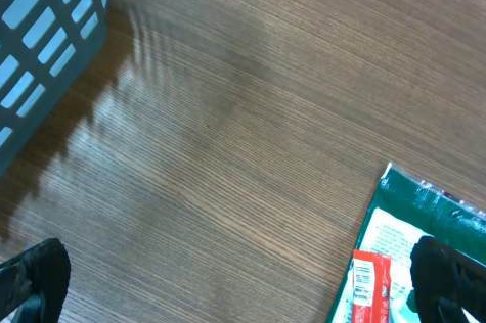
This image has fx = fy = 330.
Query: If the left half of the photo were blacked out, could you still see the green package?
Result: yes
Query: For someone behind the camera facing the same way, is the green package on their left-hand side?
Result: no
